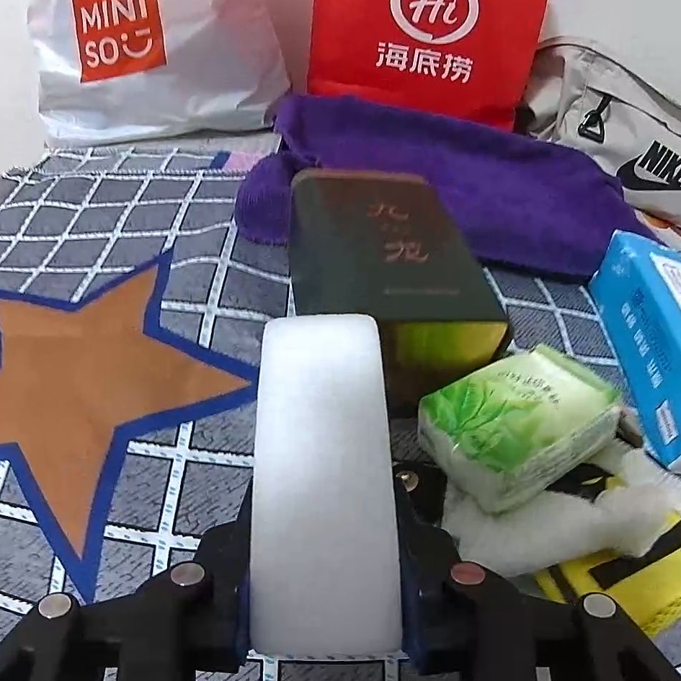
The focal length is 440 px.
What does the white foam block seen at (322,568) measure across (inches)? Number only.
1.2

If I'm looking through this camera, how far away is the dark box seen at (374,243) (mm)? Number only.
180

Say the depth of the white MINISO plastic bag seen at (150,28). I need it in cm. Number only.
25.2

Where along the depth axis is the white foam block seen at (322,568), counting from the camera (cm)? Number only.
8.3

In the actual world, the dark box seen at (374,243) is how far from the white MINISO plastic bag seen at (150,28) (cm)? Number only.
28.4

